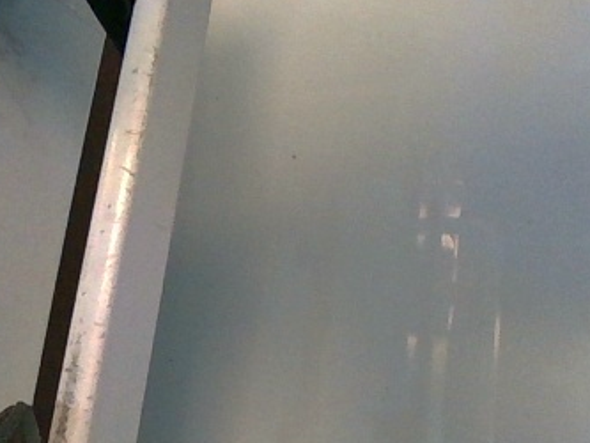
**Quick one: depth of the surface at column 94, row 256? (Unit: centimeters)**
~9cm

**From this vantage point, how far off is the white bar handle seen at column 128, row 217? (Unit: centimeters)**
~9cm

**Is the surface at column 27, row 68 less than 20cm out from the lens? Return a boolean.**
true

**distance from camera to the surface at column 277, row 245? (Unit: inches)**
~12in

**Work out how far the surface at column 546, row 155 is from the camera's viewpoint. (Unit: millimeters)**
~268mm

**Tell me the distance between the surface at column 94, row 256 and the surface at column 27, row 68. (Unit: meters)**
~0.04m

